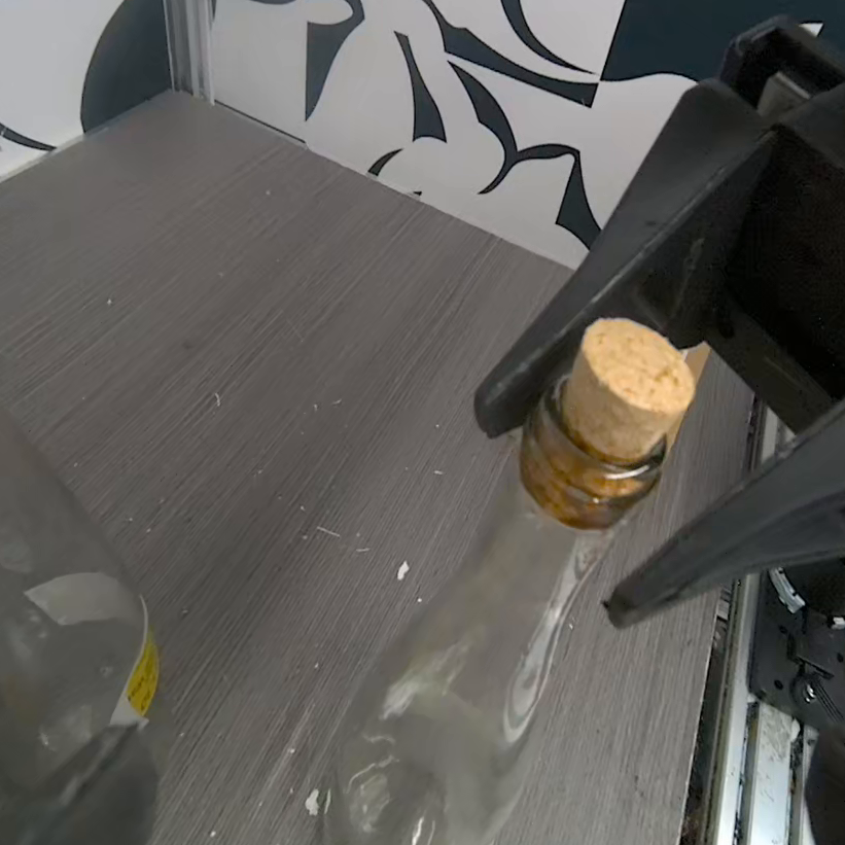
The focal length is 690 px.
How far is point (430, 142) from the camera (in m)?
0.783
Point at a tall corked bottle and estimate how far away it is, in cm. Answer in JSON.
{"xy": [20, 601], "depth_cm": 22.0}
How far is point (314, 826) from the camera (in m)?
0.357
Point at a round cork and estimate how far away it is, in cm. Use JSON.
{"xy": [630, 387], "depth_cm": 12.6}
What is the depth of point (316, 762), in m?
0.376
